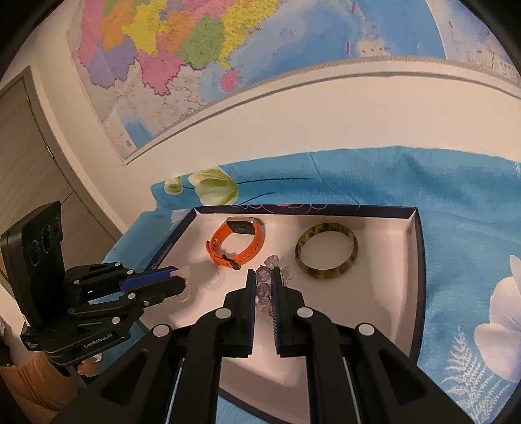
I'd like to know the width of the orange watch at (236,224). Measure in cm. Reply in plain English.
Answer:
About 7 cm, judging by the image.
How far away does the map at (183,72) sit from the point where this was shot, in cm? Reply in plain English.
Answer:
Around 23 cm.
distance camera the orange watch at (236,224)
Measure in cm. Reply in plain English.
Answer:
Around 24 cm.
